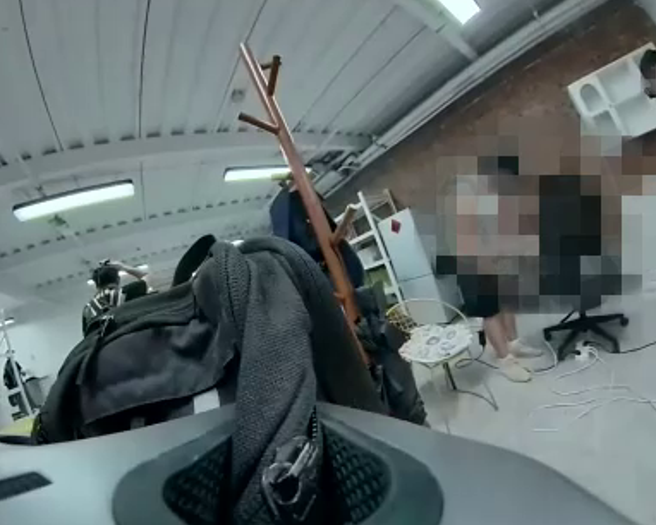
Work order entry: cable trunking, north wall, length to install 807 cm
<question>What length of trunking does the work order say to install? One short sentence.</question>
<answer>The work order says to install 807 cm of trunking.</answer>
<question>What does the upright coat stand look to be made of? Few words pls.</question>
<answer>Brown wood, by the look of it.</answer>
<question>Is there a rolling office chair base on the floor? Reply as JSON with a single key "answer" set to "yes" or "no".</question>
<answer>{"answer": "yes"}</answer>
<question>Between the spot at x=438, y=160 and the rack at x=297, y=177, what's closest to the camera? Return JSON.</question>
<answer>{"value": "rack at x=297, y=177"}</answer>
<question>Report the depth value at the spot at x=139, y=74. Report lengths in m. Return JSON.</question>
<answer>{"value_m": 1.33}</answer>
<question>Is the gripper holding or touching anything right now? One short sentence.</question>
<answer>No gripper fingers are clearly visible, but a dark bag with a strap rests right up against the grey housing in front of the camera.</answer>
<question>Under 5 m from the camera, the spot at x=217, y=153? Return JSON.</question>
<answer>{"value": true}</answer>
